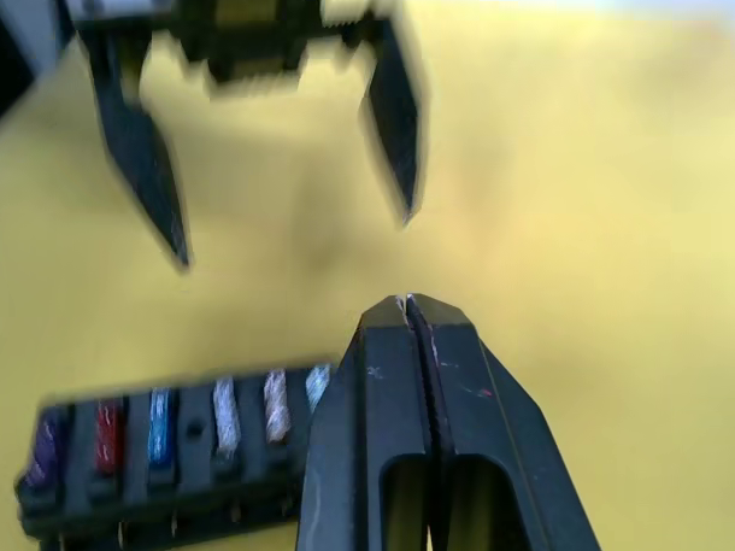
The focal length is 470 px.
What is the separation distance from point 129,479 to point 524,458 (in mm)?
108

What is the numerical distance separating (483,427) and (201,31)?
0.502 ft

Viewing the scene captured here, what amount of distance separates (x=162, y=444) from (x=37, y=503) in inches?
1.21

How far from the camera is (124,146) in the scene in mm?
142

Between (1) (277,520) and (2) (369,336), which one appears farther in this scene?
(1) (277,520)

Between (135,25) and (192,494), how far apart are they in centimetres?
14.0

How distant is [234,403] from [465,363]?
9.0 cm

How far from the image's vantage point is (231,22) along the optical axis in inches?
5.94

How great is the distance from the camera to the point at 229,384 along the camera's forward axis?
0.140 metres

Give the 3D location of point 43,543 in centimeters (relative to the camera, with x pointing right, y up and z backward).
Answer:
(-8.5, -7.1, -12.1)

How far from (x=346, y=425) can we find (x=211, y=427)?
0.278 ft

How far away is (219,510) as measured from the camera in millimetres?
130

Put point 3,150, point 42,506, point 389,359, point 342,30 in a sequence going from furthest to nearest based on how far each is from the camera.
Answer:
point 3,150 → point 342,30 → point 42,506 → point 389,359

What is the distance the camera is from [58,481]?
0.388 ft

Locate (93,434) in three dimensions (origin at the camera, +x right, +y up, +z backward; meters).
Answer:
(-0.077, -0.045, -0.129)

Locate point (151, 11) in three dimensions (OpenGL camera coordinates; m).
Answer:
(-0.067, 0.082, -0.141)

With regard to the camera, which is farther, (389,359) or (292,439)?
(292,439)

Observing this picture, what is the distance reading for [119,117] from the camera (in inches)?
5.61

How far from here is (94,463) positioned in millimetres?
122

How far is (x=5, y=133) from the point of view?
0.812 feet

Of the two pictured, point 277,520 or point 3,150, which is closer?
point 277,520

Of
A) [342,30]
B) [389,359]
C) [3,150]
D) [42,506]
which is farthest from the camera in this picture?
[3,150]

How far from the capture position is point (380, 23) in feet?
0.557
